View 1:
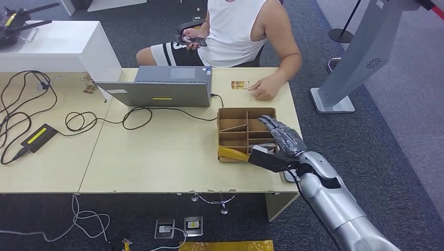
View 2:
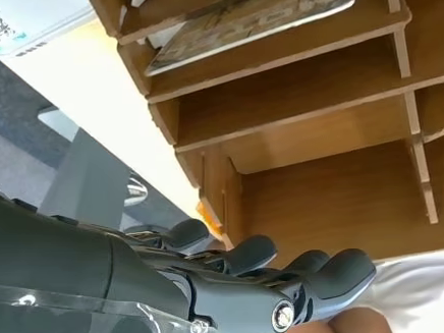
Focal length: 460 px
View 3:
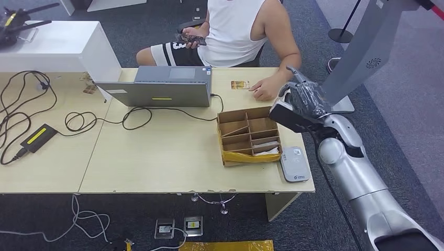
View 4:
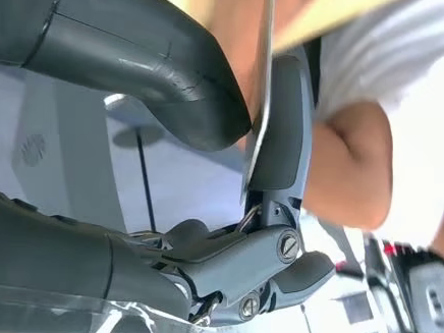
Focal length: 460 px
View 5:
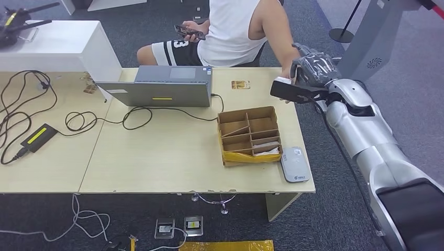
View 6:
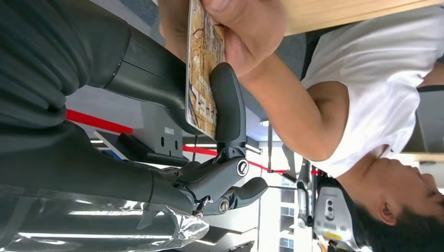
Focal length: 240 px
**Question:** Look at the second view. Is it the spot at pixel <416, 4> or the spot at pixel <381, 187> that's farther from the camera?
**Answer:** The spot at pixel <381, 187>.

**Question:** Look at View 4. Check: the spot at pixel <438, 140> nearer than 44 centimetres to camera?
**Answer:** No.

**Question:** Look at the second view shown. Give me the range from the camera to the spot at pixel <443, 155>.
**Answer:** 23.2 centimetres.

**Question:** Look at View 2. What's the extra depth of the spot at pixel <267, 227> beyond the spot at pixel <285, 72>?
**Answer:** 5.1 centimetres.

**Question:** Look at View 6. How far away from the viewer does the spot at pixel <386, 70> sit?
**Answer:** 58.0 centimetres.

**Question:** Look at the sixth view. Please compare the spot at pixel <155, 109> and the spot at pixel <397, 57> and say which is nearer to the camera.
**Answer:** The spot at pixel <397, 57>.

